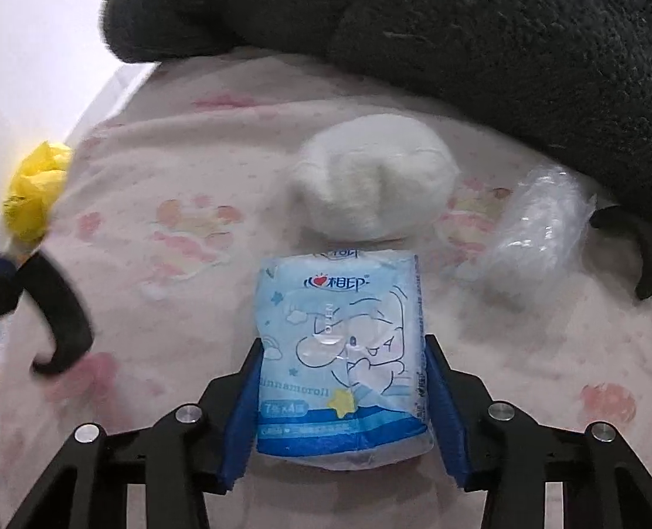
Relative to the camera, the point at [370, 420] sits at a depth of 9.6 centimeters.
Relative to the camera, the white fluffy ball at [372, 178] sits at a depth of 12.8 centimeters.
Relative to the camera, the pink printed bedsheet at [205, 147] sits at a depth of 20.2 centimeters.
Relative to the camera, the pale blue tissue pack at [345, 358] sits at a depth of 10.6 centimeters.
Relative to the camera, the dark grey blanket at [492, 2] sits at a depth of 12.3 centimeters.
